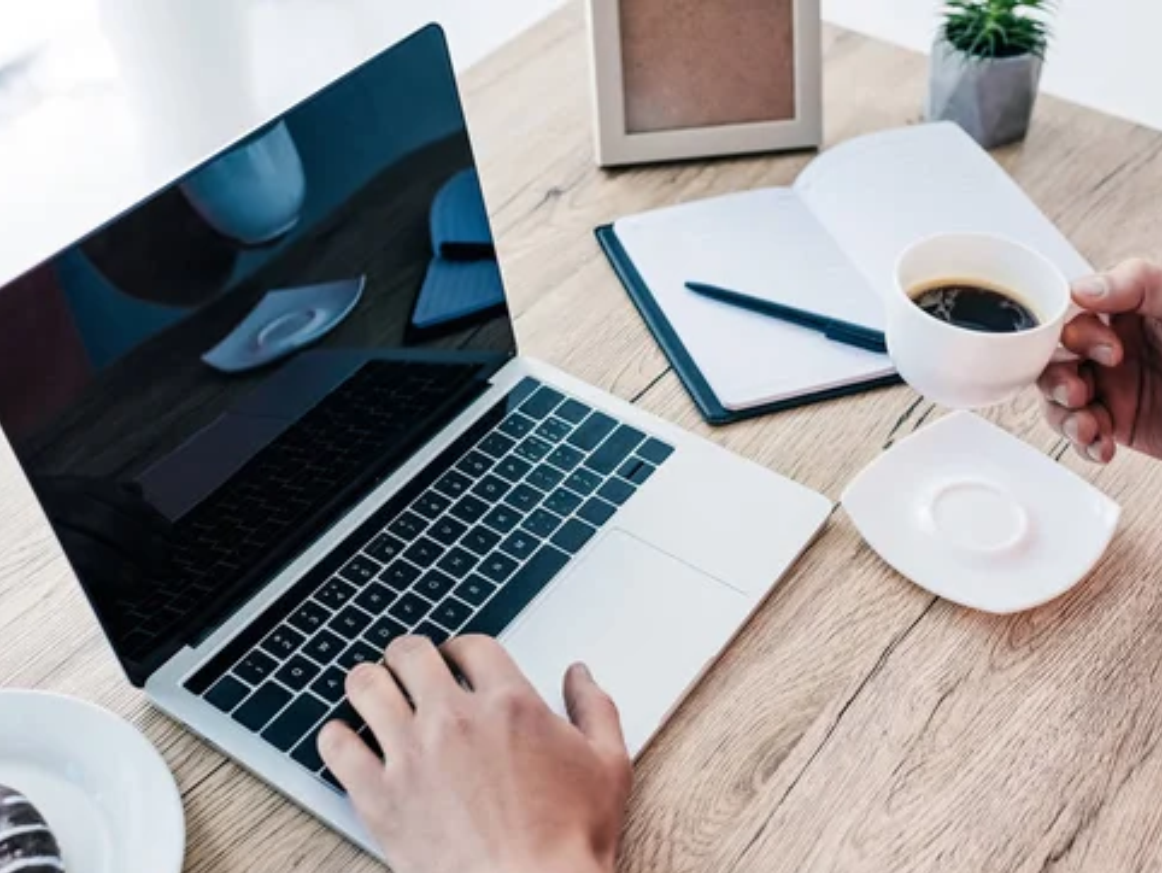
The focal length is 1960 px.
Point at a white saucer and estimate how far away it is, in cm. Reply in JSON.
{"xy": [979, 517], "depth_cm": 95.0}
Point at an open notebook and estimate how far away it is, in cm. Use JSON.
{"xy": [813, 264], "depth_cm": 109.7}
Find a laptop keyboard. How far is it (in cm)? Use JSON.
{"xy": [432, 563], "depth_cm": 93.1}
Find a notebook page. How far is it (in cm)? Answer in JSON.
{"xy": [922, 198], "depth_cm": 113.6}
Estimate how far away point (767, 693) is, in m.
0.896
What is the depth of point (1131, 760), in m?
0.867
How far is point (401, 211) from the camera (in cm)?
93.7
